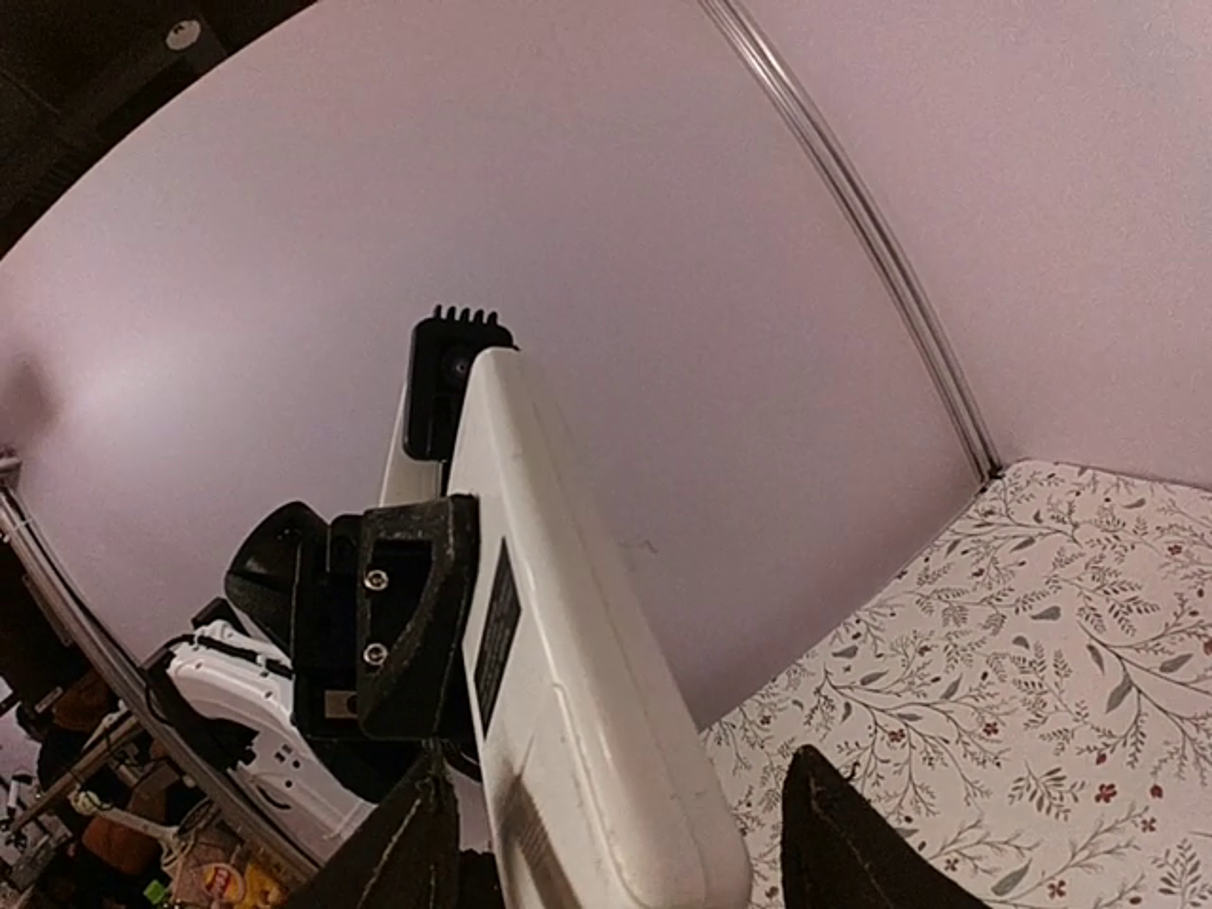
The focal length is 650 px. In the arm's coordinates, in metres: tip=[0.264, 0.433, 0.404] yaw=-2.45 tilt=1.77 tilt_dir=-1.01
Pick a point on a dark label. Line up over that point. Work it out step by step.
Dark label: pixel (502, 620)
Where the gripper would land: (617, 782)
Offset right in the picture ≈ -0.002 m
Offset up in the picture ≈ 0.012 m
Picture right, in the arm's axes = (cos(yaw), sin(yaw)) = (cos(-2.45), sin(-2.45)) = (-0.770, -0.638)
Picture up, in the arm's axes = (-sin(yaw), cos(yaw)) = (0.638, -0.770)
Move = offset right × picture right + offset up × picture up = -0.002 × (-0.770, -0.638) + 0.012 × (0.638, -0.770) = (0.009, -0.008) m
Target = tip + move = (0.264, 0.433) + (0.009, -0.008) = (0.273, 0.425) m
Length of the move = √(0.009² + (-0.008)²) = 0.012 m
Lined up before moving (within 0.02 m)? 0.012 < 0.02, so yes
